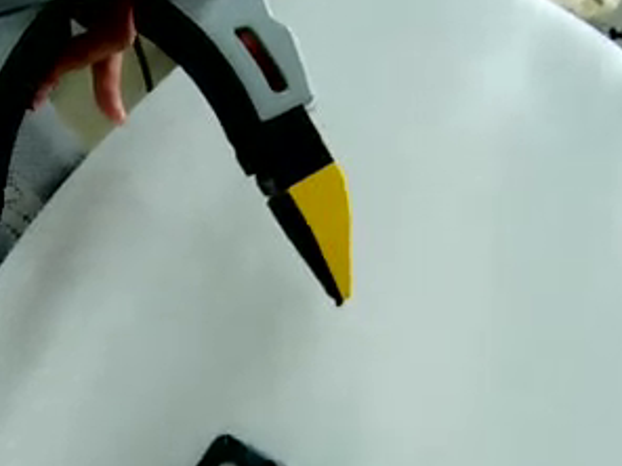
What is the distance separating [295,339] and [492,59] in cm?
33.6

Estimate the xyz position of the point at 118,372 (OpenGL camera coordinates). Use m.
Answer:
(-0.094, -0.066, -0.195)

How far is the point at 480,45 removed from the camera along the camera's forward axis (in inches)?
15.56

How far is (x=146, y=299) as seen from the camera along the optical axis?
21.7cm

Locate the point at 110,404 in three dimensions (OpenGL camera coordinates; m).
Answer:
(-0.096, -0.079, -0.187)

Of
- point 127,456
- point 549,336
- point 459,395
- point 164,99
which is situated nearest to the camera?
point 127,456

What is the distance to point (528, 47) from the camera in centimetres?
41.9

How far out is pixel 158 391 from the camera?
0.19 metres

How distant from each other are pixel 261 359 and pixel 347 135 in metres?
0.16

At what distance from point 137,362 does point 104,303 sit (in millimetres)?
39

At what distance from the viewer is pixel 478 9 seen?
44.4 centimetres

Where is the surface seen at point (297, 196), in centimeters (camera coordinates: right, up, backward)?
(-0.4, 1.2, -15.0)

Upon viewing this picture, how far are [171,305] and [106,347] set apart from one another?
0.04 meters

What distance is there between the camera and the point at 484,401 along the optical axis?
213 millimetres

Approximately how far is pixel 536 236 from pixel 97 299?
0.899 ft

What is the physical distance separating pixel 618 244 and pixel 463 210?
0.15 metres

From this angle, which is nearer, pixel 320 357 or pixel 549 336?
pixel 320 357

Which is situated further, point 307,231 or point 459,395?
point 459,395

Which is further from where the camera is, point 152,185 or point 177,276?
point 152,185

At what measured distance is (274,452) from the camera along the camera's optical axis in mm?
186

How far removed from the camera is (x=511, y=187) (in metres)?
0.29

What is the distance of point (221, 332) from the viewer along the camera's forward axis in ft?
0.70

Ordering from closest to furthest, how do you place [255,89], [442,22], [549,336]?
[255,89] → [549,336] → [442,22]
